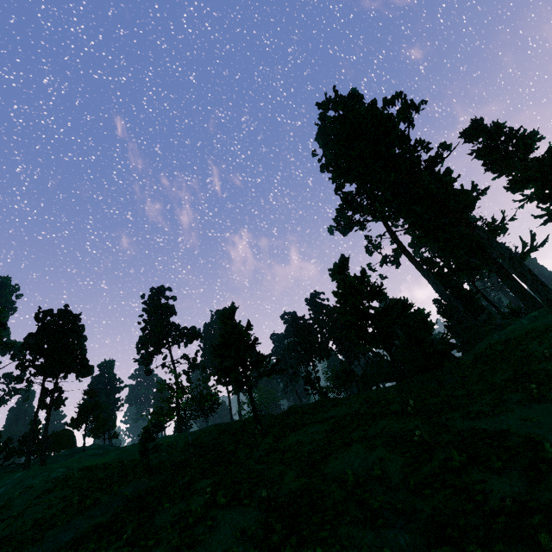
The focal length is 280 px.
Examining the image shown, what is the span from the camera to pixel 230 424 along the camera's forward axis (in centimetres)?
3428

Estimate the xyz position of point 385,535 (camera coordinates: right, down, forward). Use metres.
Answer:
(3.09, 7.28, 7.75)

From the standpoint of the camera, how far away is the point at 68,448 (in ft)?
158

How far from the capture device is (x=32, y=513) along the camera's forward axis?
2083 centimetres

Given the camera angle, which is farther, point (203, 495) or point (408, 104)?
point (408, 104)

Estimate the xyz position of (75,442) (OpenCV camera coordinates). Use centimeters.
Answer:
(-3674, 3042, 5056)

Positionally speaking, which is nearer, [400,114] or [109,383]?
[400,114]

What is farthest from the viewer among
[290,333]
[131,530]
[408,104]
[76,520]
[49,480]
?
[290,333]

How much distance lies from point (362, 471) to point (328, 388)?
58633mm

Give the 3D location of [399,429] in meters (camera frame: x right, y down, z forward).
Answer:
(6.27, 7.76, 13.99)

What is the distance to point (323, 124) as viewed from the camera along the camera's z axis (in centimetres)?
6675

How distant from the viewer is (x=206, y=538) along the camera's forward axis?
977 cm

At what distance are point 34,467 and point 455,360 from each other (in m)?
58.4

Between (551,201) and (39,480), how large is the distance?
78285 mm

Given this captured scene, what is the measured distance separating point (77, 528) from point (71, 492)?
1071 cm

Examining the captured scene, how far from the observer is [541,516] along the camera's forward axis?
6910mm

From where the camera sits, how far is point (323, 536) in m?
8.23

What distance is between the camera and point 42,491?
960 inches

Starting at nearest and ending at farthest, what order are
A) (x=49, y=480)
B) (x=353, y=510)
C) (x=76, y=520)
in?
1. (x=353, y=510)
2. (x=76, y=520)
3. (x=49, y=480)

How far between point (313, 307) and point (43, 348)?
53837 millimetres

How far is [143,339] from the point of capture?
5344cm

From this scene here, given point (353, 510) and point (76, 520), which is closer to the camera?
point (353, 510)

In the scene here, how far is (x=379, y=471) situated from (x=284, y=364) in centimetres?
6222
